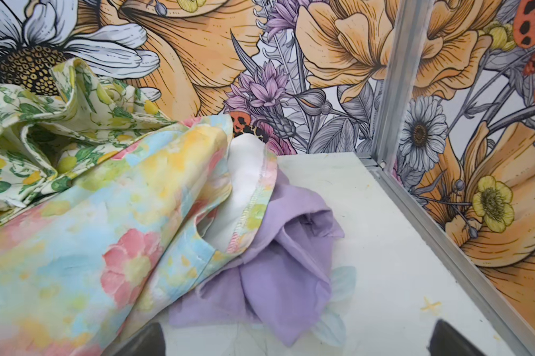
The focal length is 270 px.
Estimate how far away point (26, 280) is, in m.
0.156
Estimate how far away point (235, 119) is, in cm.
47.9
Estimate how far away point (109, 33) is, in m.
0.384
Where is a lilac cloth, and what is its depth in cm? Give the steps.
Location: (271, 287)
Endpoints: (240, 256), (319, 318)
Apparent size = √((319 − 240)² + (318 − 256)²) = 100 px
Real size ≈ 7.5 cm
Distance from the camera = focal length × real size ÷ apparent size = 270 × 7.5 ÷ 100 = 20.2 cm
